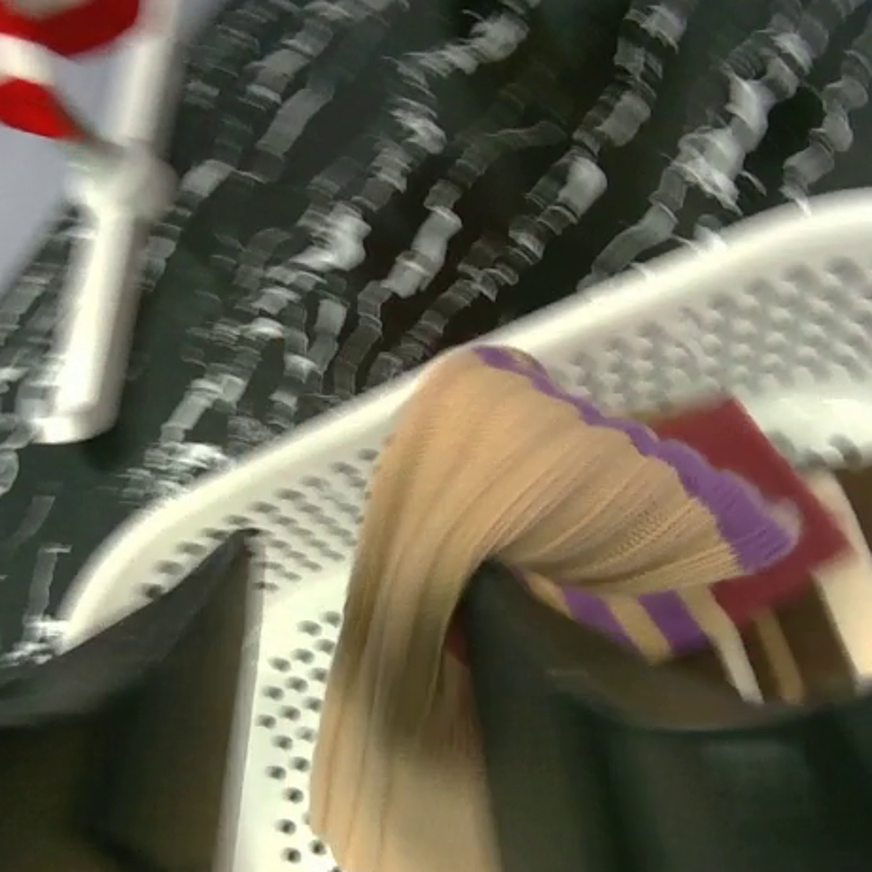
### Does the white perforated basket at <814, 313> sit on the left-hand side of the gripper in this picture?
No.

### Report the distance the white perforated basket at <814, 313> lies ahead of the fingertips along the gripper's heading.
11.0 centimeters.

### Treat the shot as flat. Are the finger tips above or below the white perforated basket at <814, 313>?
Below.

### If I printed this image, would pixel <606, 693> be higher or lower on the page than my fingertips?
Lower.

